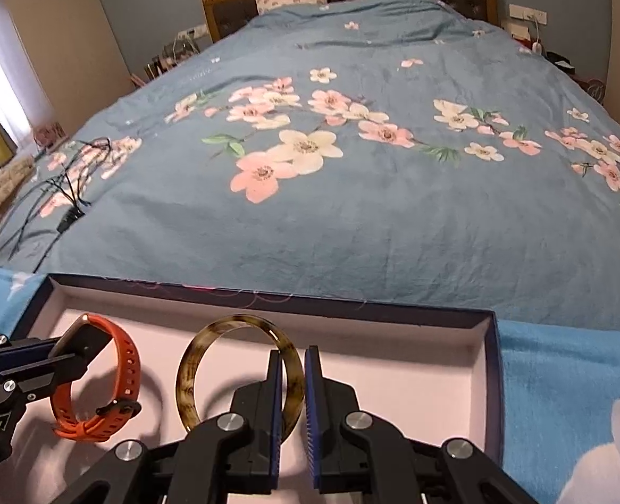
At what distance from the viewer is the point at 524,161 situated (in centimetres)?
38.6

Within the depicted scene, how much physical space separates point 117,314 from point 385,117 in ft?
1.648

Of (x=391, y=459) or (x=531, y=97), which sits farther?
(x=531, y=97)

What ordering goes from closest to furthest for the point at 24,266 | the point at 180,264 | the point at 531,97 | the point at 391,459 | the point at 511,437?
the point at 391,459 < the point at 511,437 < the point at 180,264 < the point at 24,266 < the point at 531,97

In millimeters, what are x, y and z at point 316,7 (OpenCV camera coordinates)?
(54, -1294, 1369)

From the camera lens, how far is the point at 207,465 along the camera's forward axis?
58 millimetres

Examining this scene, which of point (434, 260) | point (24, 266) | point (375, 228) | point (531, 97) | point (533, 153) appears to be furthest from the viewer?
point (531, 97)

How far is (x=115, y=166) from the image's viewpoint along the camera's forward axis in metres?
0.660

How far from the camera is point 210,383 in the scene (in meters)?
0.152

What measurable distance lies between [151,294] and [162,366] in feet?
0.140

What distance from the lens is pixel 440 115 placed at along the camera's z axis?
53.8 cm

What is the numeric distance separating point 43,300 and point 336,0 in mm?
1939

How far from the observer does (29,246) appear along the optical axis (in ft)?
1.635

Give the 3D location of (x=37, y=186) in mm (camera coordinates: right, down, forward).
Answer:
(-771, -211, 680)

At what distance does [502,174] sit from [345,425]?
1.318ft

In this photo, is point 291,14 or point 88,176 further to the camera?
point 291,14

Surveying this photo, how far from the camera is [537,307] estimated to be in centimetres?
24.5

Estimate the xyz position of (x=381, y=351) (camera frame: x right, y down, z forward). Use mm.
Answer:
(35, 47, 149)

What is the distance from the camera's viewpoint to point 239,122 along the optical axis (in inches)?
18.27

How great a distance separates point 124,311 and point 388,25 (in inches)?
58.26

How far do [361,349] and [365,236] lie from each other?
17.6 cm

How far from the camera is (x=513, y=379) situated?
125mm

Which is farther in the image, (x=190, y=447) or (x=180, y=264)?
(x=180, y=264)
